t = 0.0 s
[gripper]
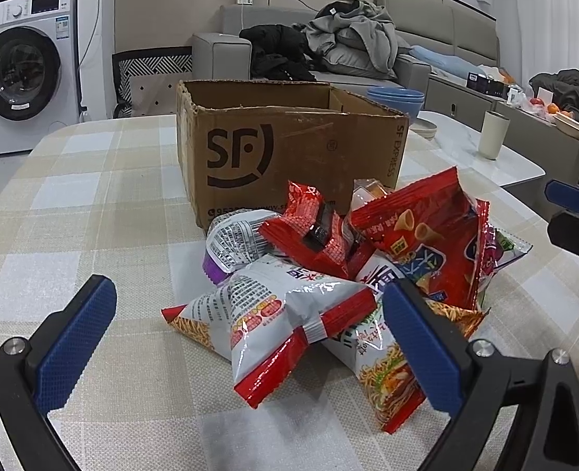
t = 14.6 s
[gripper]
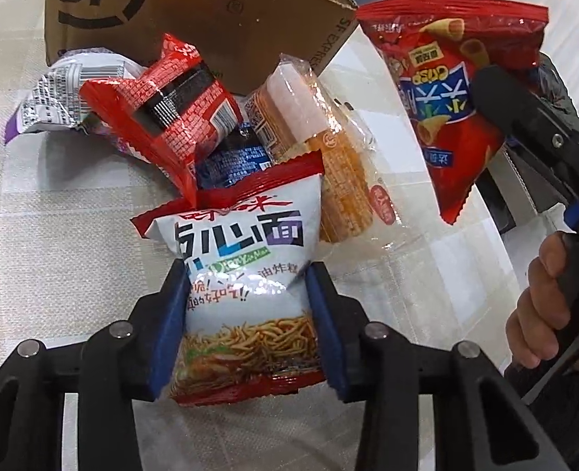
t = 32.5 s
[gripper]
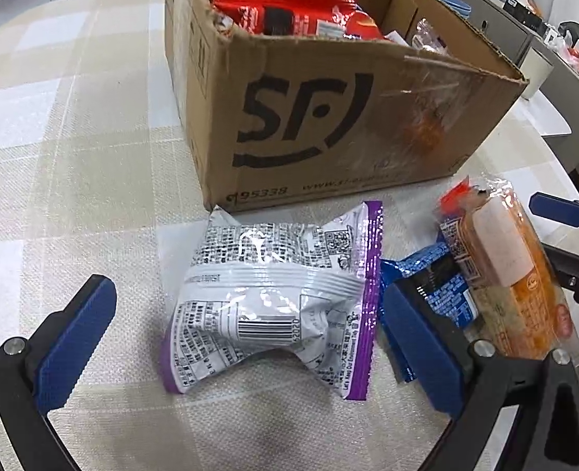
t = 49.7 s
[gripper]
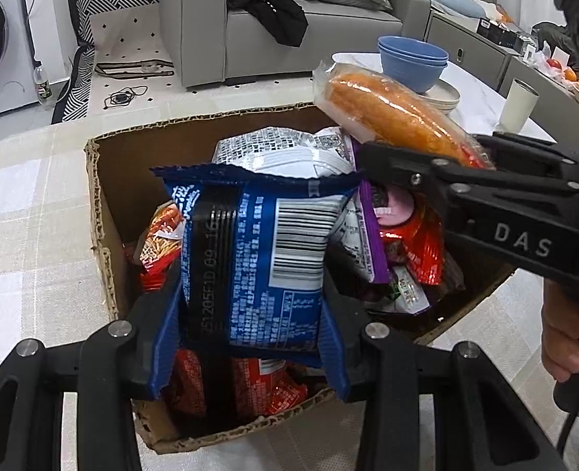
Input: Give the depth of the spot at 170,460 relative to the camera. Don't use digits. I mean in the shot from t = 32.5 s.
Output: twelve centimetres
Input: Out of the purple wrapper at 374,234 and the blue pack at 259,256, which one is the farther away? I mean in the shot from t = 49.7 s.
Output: the purple wrapper
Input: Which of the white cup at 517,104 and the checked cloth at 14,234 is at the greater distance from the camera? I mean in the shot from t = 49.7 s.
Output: the white cup
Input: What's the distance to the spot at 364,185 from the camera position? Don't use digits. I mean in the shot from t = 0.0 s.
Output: twenty-eight centimetres
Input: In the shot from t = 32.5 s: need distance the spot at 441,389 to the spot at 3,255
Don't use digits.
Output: twenty-three centimetres
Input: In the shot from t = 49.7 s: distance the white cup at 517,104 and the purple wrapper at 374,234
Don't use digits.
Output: ninety-six centimetres
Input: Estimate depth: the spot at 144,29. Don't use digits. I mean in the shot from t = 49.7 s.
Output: one hundred sixty-four centimetres
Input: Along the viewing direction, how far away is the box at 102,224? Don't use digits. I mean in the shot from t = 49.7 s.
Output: fourteen centimetres
